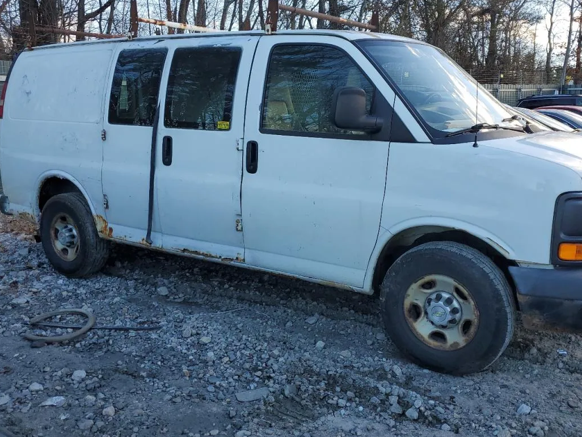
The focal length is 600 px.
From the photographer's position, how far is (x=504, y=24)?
34083mm

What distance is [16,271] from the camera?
6115mm

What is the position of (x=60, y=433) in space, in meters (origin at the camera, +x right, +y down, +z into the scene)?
(-1.21, 1.13, 3.25)

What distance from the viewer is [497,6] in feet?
92.9

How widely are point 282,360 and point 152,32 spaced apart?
11.9 m

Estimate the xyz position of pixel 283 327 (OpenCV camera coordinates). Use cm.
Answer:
(-6, 84, 467)

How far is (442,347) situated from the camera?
3764 millimetres

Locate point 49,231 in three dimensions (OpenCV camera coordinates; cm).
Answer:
(-236, 12, 599)

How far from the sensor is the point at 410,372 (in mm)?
3877

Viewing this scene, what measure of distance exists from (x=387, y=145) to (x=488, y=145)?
24.7 inches

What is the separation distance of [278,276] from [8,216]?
5.51 m

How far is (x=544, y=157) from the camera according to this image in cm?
344

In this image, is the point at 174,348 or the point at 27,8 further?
the point at 27,8

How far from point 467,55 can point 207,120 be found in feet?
98.8

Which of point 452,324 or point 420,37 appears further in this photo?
point 420,37

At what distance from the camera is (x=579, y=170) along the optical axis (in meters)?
3.36

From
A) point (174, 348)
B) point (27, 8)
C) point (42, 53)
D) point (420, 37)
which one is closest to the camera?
point (174, 348)

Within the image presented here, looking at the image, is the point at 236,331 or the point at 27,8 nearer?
the point at 236,331

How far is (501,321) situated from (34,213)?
15.4 feet

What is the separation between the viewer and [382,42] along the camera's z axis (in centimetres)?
423

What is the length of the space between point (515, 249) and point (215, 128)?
7.88ft

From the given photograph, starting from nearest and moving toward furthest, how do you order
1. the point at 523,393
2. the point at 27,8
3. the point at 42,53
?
the point at 523,393 < the point at 42,53 < the point at 27,8

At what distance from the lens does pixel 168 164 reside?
16.2 feet
